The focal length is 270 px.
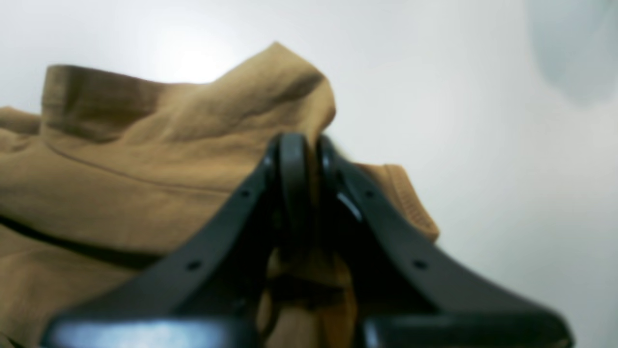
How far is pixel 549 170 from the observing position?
15.5cm

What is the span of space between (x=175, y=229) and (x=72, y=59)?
0.478ft

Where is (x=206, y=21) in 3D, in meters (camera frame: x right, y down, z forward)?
(-0.071, -0.105, 0.181)

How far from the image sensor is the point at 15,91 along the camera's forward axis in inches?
6.61

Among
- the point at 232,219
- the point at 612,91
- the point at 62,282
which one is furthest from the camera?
the point at 612,91

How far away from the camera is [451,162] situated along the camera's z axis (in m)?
0.156

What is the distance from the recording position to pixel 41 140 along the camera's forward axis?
0.140 metres

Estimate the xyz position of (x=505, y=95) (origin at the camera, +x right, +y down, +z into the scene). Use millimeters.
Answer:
(125, -50, 167)

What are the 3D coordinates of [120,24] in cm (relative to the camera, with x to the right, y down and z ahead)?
(-13.0, -10.3, 18.1)

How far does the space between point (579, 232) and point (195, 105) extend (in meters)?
0.222

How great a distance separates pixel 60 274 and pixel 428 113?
21.5 cm

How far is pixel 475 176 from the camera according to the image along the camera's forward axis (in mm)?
154

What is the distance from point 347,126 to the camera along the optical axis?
16.1 cm

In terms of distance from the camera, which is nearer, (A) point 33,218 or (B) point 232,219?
(B) point 232,219

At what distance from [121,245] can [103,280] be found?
0.064 feet

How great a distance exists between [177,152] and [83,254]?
68 mm

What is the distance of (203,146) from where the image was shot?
140mm

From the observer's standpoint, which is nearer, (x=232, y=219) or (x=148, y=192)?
(x=232, y=219)

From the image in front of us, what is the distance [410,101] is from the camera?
16.6 centimetres

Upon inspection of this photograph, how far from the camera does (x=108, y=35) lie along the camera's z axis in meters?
0.178

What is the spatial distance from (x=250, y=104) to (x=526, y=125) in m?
0.167

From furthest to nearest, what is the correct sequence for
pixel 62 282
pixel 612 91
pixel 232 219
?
1. pixel 612 91
2. pixel 62 282
3. pixel 232 219

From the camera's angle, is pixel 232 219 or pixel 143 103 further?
pixel 143 103
